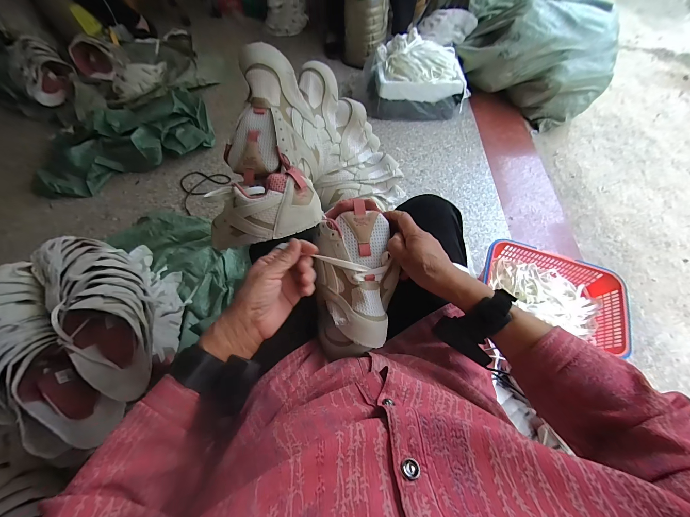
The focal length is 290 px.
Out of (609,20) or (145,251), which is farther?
(609,20)

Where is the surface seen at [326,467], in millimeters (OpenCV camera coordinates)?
(-13, 144, 200)

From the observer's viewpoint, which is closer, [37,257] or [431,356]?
[431,356]

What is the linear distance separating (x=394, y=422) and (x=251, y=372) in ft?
0.471

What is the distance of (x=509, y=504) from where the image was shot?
0.183 m

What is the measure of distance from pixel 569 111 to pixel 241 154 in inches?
60.83

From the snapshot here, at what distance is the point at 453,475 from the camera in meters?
0.199

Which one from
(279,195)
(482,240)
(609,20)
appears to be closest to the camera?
(279,195)

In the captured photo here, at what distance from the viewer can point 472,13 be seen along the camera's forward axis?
1.394 metres

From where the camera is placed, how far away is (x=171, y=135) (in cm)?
114.6

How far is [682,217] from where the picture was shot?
1.260 meters

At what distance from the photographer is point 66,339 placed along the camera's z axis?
0.587 metres

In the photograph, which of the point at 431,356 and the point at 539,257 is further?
the point at 539,257

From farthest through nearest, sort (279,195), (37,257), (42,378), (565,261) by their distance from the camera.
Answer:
1. (565,261)
2. (37,257)
3. (42,378)
4. (279,195)

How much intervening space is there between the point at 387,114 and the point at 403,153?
22.7 centimetres

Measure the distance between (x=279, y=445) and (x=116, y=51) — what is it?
206.7 cm

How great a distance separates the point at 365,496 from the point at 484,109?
1.636m

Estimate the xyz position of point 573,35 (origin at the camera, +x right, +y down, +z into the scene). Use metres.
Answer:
(0.948, -0.927, 1.209)

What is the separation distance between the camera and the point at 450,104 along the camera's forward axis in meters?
1.280

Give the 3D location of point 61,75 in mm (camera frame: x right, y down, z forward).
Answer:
(-1356, -875, 1396)

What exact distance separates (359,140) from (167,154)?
97.1cm

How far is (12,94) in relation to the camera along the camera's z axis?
4.464ft

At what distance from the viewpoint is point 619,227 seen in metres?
1.144
